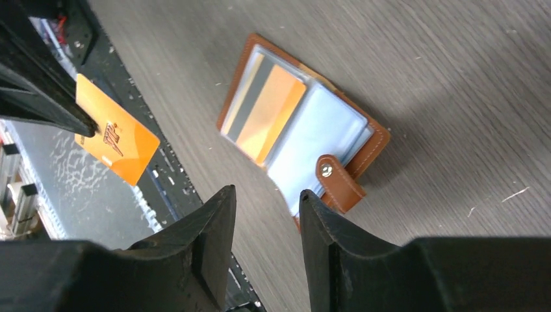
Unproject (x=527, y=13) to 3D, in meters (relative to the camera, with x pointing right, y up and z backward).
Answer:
(0.140, 0.080, -0.153)

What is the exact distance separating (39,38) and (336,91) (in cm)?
18.8

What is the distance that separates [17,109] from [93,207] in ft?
1.29

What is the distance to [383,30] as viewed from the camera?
7.63 inches

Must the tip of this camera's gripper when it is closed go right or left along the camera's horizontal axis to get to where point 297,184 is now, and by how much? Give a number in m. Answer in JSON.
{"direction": "right", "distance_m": 0.024}

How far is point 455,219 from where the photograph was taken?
0.19m

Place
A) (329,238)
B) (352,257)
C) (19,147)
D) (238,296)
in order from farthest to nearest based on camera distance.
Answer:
1. (19,147)
2. (238,296)
3. (329,238)
4. (352,257)

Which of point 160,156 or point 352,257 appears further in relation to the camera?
point 160,156

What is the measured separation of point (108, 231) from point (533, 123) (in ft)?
1.90

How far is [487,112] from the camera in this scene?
0.17 metres

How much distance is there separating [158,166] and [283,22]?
250 mm

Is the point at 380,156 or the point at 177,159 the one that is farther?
the point at 177,159

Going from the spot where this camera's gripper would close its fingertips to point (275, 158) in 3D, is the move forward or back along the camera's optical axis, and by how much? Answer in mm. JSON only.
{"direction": "forward", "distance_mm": 102}

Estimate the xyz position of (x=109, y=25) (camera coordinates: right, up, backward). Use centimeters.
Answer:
(-21.7, 17.9, -37.1)

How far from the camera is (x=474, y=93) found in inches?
6.82

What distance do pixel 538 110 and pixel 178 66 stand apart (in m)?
0.31

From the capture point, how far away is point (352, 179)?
185 millimetres

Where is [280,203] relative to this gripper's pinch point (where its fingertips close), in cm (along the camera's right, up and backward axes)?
(1.1, -2.5, -12.8)

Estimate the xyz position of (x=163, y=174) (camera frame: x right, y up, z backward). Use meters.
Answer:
(-0.145, -0.020, -0.375)

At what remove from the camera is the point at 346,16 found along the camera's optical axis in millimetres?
205

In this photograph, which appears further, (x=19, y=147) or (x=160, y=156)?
(x=19, y=147)

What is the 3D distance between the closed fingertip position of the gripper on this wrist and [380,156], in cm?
10.9

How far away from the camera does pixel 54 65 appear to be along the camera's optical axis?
0.16 m

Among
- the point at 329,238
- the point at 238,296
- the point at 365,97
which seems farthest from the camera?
the point at 238,296

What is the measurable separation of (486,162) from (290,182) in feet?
0.45

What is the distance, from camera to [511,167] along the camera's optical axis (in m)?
0.17

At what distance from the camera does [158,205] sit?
1.282 ft
